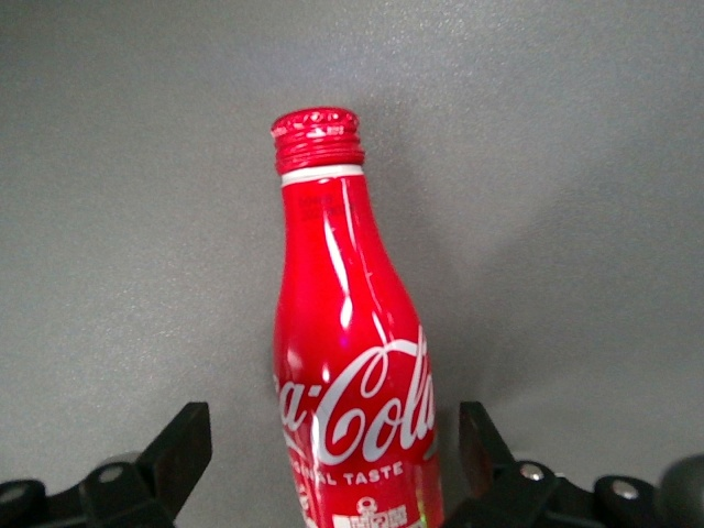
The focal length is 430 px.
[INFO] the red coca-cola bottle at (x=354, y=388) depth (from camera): 4.8in
